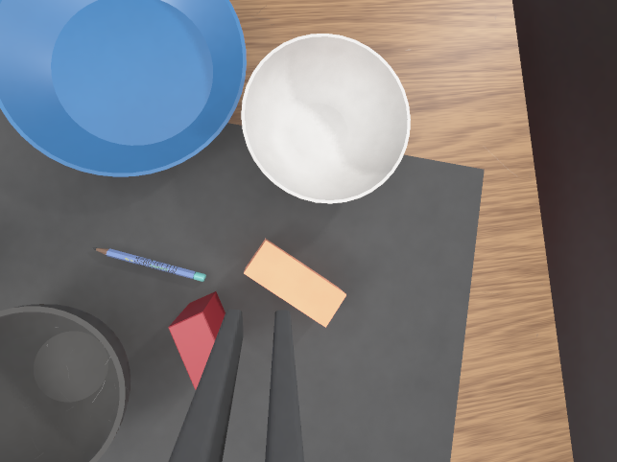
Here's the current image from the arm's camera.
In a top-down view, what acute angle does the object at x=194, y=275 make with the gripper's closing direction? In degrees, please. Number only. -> 15
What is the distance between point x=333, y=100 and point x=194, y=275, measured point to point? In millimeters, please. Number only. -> 242
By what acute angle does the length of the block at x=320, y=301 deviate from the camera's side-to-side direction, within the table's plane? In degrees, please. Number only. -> 34
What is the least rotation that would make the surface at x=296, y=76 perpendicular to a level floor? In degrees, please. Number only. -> 46
